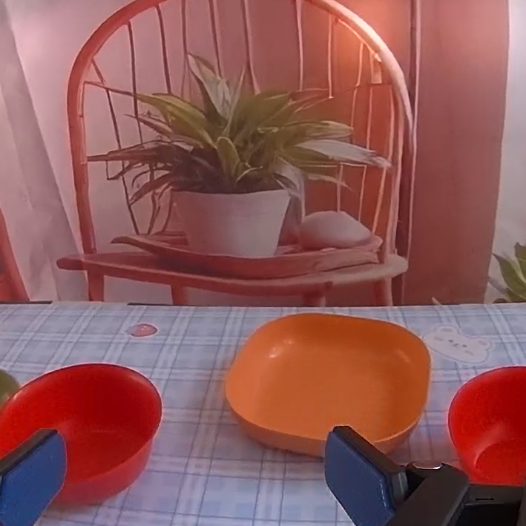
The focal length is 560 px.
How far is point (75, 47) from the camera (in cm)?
58.8
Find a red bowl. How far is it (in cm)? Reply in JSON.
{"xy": [514, 422], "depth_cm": 33.5}
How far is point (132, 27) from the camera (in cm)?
56.3
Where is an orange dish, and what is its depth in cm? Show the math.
Pixel: (308, 375)
Endpoints: (229, 371), (427, 399)
Span in pixels = √((427 - 229)² + (399 - 371)²) = 200 px
True span ≈ 14.7 cm
Distance from the camera = focal length × true span / span in pixels = 560 × 14.7 / 200 = 41.2 cm
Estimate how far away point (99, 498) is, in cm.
33.8
